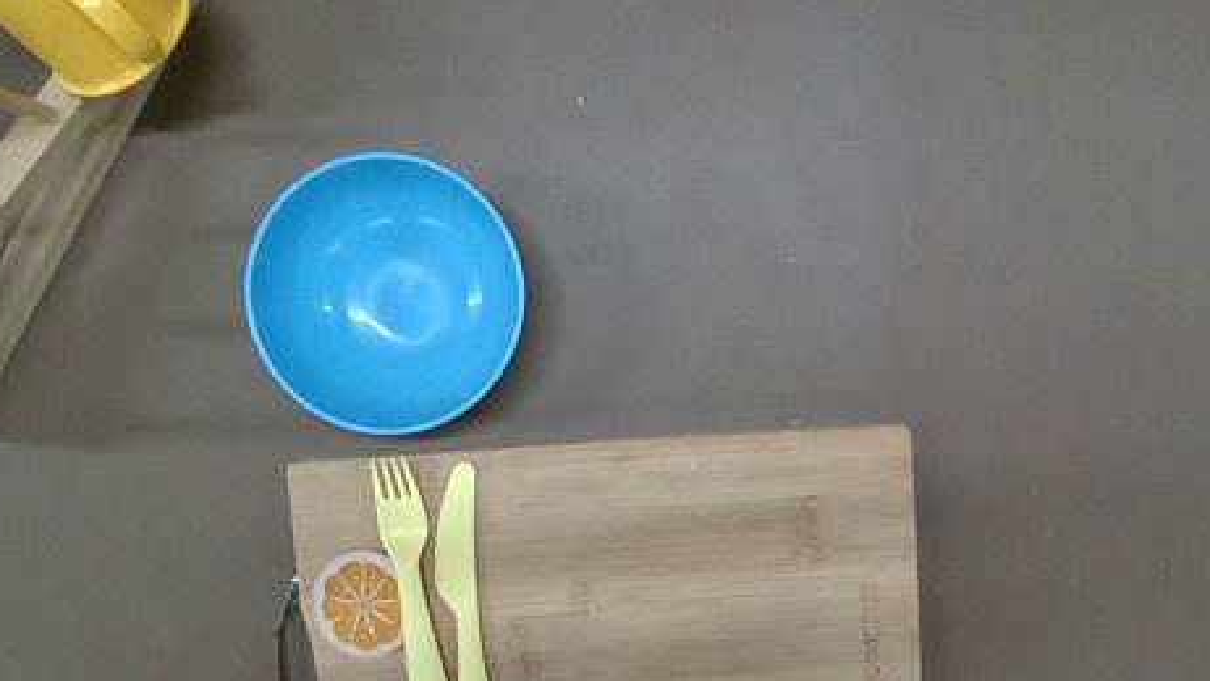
If someone claimed the blue bowl at pixel (383, 265) is smaller than the orange at pixel (352, 601), would they be in error?
Answer: Yes.
Lit by the same flash from equal distance, which of the blue bowl at pixel (383, 265) or the orange at pixel (352, 601) would block less of the light?
Answer: The orange.
